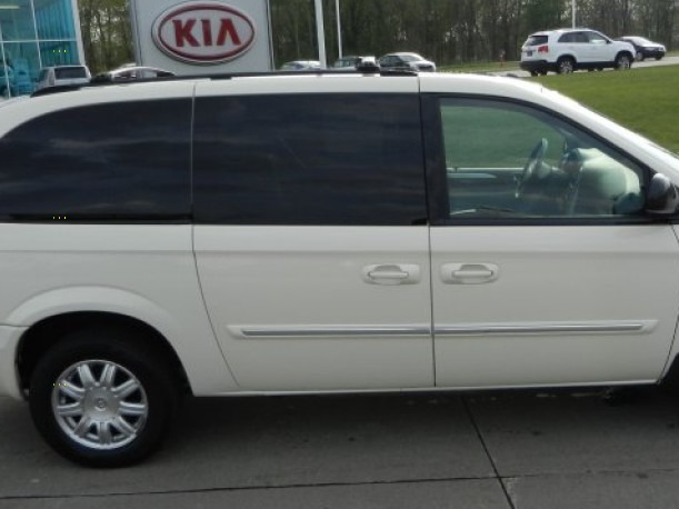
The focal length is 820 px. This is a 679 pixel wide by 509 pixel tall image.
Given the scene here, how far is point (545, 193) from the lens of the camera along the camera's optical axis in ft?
12.6

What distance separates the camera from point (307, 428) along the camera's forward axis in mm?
4302

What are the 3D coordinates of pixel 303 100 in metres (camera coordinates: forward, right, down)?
(3.81, -0.16, -0.72)

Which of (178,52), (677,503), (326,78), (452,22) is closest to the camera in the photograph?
(677,503)

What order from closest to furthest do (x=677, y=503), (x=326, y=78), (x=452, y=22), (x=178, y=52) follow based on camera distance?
1. (x=677, y=503)
2. (x=326, y=78)
3. (x=178, y=52)
4. (x=452, y=22)

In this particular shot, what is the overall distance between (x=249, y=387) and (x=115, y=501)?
76cm

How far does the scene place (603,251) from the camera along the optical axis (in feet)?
11.9

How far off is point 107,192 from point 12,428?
5.19 feet

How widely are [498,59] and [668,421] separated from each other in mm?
70479

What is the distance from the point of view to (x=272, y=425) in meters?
4.38

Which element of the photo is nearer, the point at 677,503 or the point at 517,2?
the point at 677,503

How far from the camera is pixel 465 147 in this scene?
152 inches

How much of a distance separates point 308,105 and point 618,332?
1793mm

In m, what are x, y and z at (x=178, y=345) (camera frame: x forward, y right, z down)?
(3.84, -0.74, 0.42)

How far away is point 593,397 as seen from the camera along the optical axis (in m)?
4.47

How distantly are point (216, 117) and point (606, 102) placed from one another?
14580 mm

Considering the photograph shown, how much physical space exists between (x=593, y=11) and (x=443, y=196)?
250 ft

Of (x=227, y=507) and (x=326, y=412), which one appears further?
(x=326, y=412)

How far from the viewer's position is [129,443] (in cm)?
397

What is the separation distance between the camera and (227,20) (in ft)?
30.7

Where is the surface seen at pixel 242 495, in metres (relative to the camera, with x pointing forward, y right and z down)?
(3.65, -0.42, 1.06)

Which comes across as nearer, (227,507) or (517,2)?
(227,507)

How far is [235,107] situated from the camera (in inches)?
151
